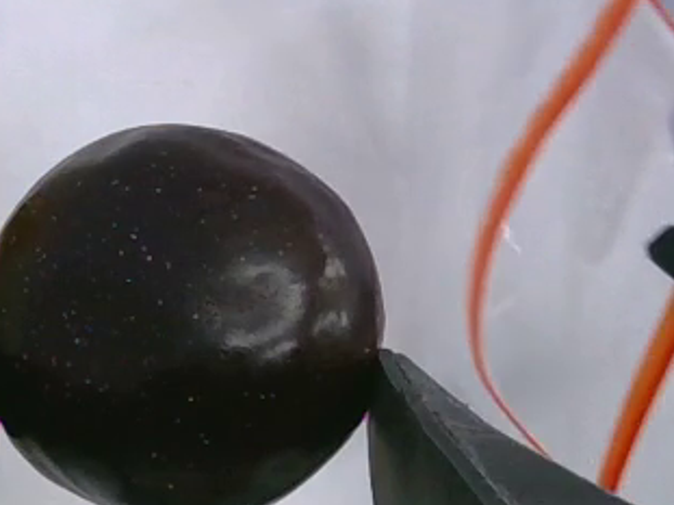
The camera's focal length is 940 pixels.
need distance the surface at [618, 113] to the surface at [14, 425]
My estimate is 75.8 centimetres.

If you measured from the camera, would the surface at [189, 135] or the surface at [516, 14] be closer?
That would be the surface at [189, 135].

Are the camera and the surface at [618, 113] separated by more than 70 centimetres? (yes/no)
yes

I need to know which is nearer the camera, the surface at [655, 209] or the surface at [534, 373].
The surface at [534, 373] is the nearer one.

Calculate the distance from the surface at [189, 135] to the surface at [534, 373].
About 54.3 centimetres, straight-line.

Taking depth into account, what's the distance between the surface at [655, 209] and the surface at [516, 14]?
It comes to 21.4 centimetres.

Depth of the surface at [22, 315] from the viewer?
It's roughly 13.1 centimetres from the lens.

